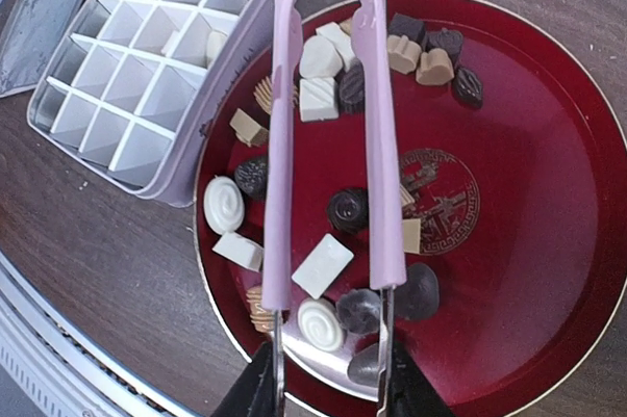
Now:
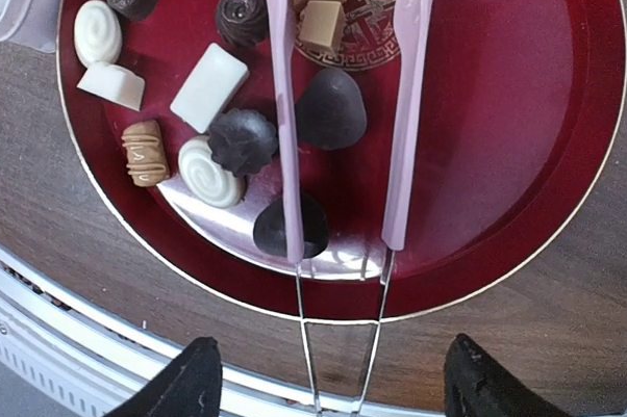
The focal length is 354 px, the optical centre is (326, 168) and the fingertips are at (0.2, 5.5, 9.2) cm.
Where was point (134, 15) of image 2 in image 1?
[257, 195]
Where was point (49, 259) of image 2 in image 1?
[154, 370]
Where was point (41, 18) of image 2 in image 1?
[178, 183]
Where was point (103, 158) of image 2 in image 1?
[228, 304]
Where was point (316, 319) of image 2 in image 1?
out of view
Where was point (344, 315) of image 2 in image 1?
out of view
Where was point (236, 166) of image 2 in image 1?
[360, 330]
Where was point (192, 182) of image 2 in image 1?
[308, 333]
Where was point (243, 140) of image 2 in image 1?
[362, 312]
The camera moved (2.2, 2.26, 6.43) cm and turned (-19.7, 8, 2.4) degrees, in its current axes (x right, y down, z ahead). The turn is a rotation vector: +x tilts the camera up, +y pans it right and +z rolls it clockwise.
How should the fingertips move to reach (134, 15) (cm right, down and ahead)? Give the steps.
Same point in image 1: (257, 195)
Lens distortion: too large to triangulate
Depth ≈ 15.2 cm
Right of the camera ≈ -9.8 cm
Down from the camera ≈ -7.9 cm
Offset = (right, down, depth) − fingertips = (-9.8, -7.9, 15.2) − (0.2, 5.5, 9.2) = (-10.0, -13.4, 6.0) cm
Between the fingers? no
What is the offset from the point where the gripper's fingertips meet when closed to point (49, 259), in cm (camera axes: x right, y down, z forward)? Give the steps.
Same point in image 1: (154, 370)
Lens distortion: too large to triangulate
Depth ≈ 18.1 cm
Right of the camera ≈ -18.5 cm
Down from the camera ≈ 6.1 cm
Offset = (right, down, depth) − fingertips = (-18.5, 6.1, 18.1) − (0.2, 5.5, 9.2) = (-18.7, 0.6, 8.9) cm
Between the fingers? no
